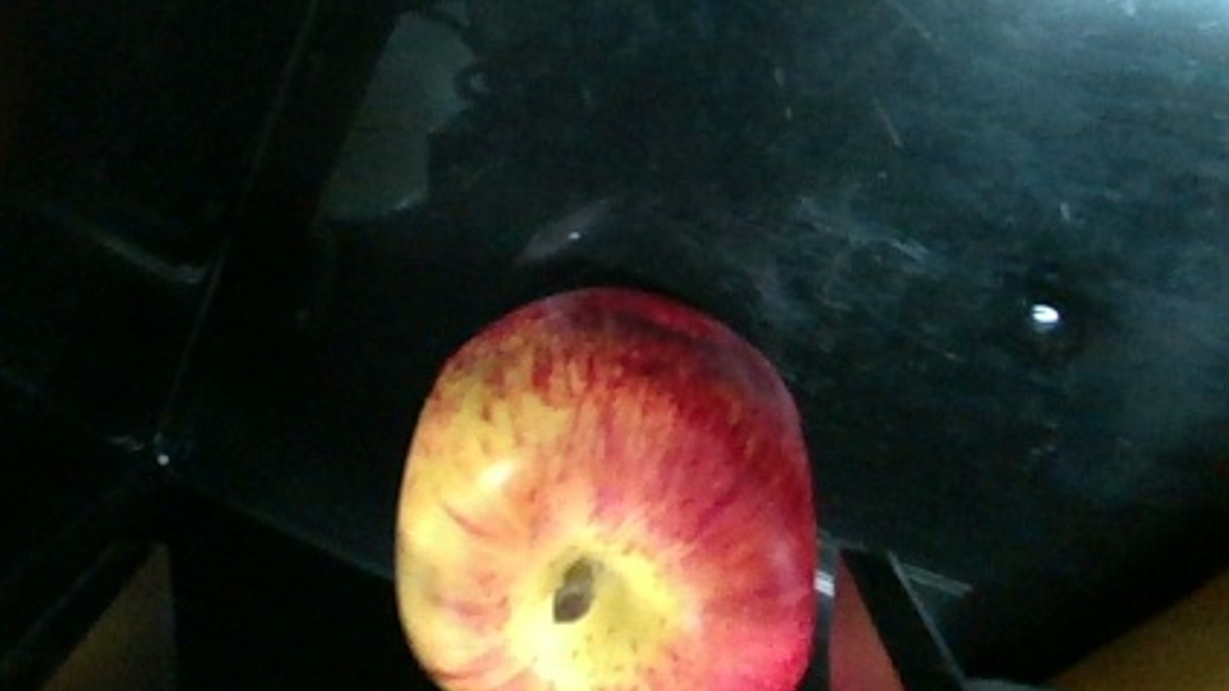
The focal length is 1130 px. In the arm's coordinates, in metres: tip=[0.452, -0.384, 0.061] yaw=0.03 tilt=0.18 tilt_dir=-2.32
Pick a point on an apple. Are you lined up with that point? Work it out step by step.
Apple: at (608, 529)
Going straight down, the gripper lands at: (502, 618)
Error right in the picture ≈ 0.015 m
Error up in the picture ≈ 0.016 m
Picture right, in the arm's axes = (cos(yaw), sin(yaw)) = (cos(0.03), sin(0.03)) = (1.000, 0.030)
Picture up, in the arm's axes = (-sin(yaw), cos(yaw)) = (-0.030, 1.000)
Move = error right × picture right + error up × picture up = 0.015 × (1.000, 0.030) + 0.016 × (-0.030, 1.000) = (0.015, 0.016) m
Goal = tip + move = (0.452, -0.384) + (0.015, 0.016) = (0.467, -0.368) m
Length of the move = √(0.015² + 0.016²) = 0.022 m
Lined up (within 0.02 m)? 0.022 ≥ 0.02, so no
